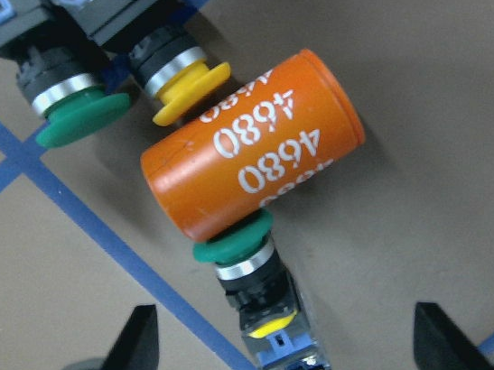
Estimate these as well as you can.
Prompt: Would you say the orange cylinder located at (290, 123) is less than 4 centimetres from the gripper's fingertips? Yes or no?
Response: No.

